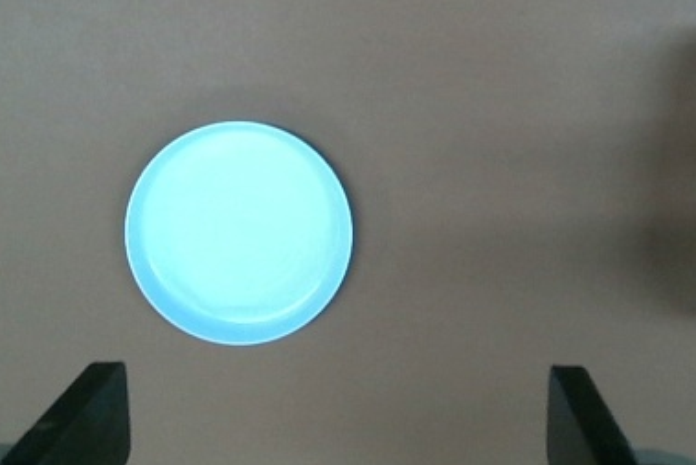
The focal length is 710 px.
The camera depth at the blue plate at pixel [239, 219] is 23.5 inches.
The horizontal offset in the image from the tool tip to the blue plate is 4.3 inches to the left.
